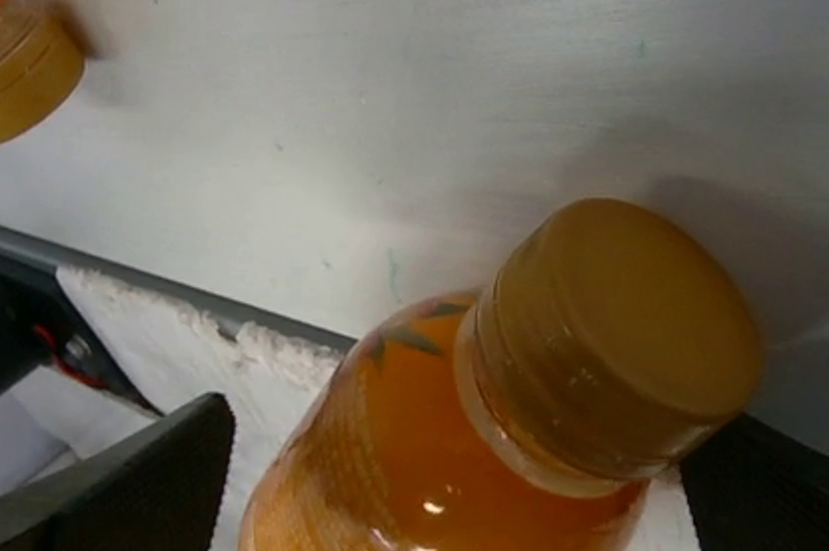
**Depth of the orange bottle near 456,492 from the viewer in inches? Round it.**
5in

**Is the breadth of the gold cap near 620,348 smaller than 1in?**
No

